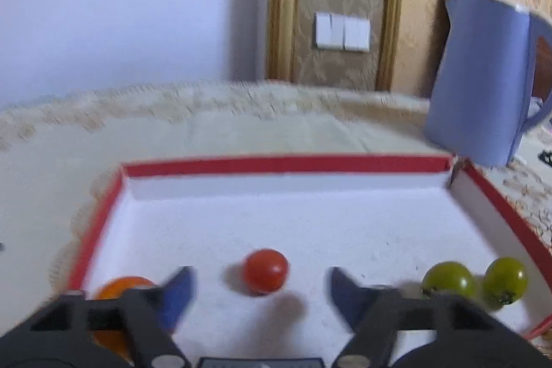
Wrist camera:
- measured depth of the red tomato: 0.170 m
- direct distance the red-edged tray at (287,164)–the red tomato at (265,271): 0.109 m
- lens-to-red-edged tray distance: 0.254 m
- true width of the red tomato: 0.028 m
